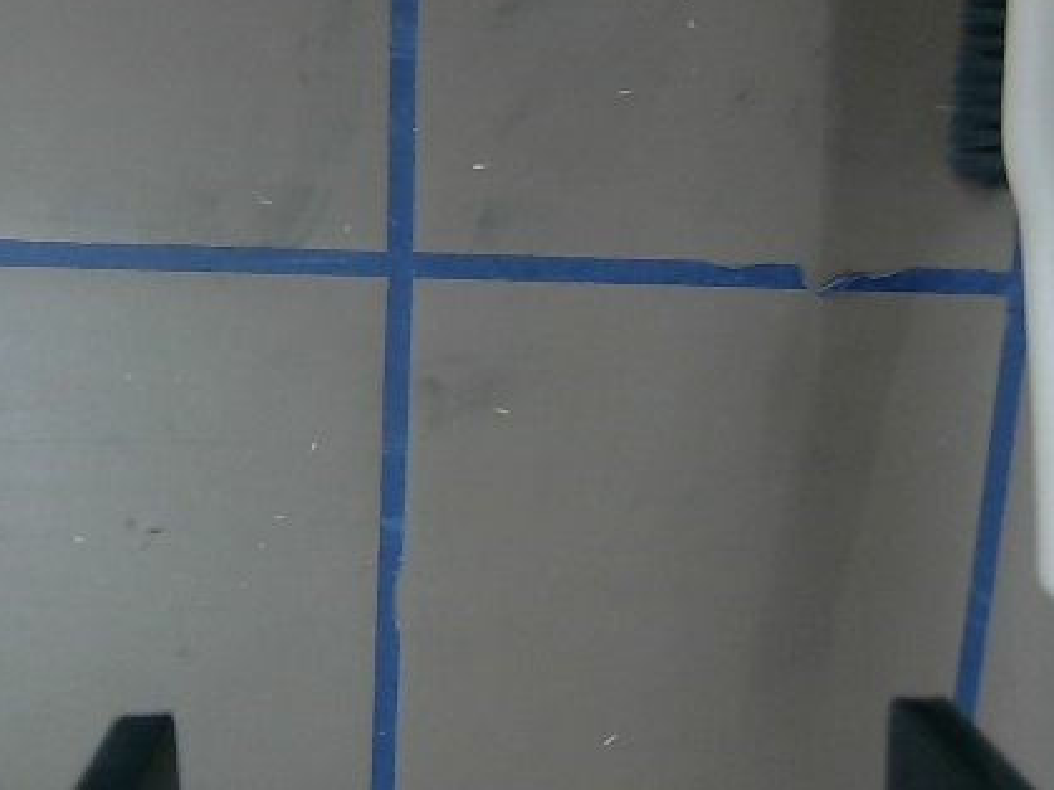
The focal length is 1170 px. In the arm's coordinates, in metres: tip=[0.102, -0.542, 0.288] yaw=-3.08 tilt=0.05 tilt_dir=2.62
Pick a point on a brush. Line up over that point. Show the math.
Brush: at (1045, 59)
Going straight down, the gripper lands at: (445, 367)
Error right in the image ≈ 0.192 m
Error up in the image ≈ 0.106 m
Image right, in the arm's axes = (cos(yaw), sin(yaw)) = (cos(-3.08), sin(-3.08)) = (-0.998, -0.062)
Image up, in the arm's axes = (-sin(yaw), cos(yaw)) = (0.062, -0.998)
Move = error right × image right + error up × image up = 0.192 × (-0.998, -0.062) + 0.106 × (0.062, -0.998) = (-0.185, -0.118) m
Target = tip + move = (0.102, -0.542) + (-0.185, -0.118) = (-0.083, -0.660) m
Distance to move = √((-0.185)² + (-0.118)²) = 0.219 m
Lined up already (within 0.02 m)? 0.219 ≥ 0.02, so no
